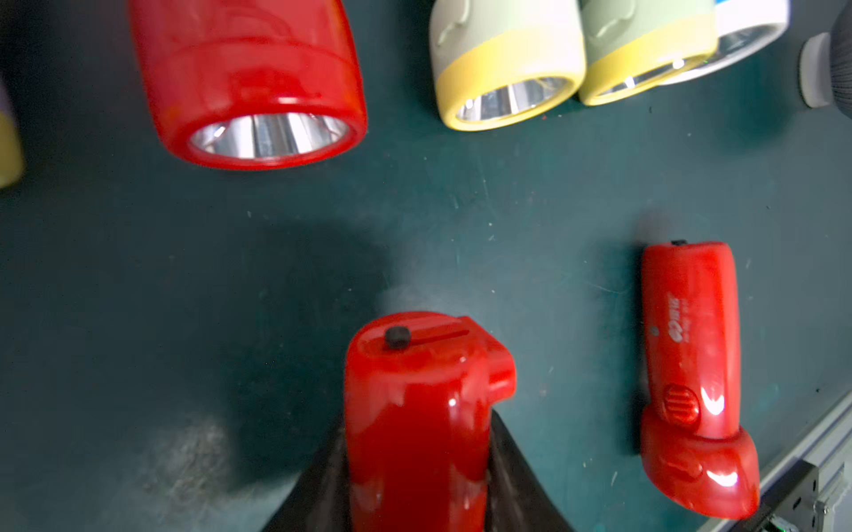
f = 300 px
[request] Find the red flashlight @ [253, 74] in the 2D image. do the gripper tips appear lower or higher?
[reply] Lower.
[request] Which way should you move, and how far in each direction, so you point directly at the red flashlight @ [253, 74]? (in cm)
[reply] Left by 3 cm / up by 9 cm.
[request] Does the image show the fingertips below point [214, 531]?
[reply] No.
